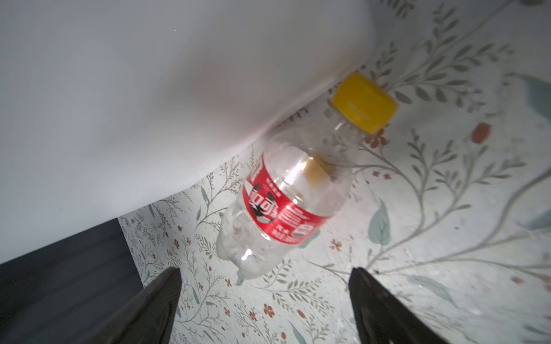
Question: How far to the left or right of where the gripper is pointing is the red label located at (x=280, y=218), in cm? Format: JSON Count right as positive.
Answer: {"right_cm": 1.0}

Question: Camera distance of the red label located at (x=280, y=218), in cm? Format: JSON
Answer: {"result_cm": 11.3}

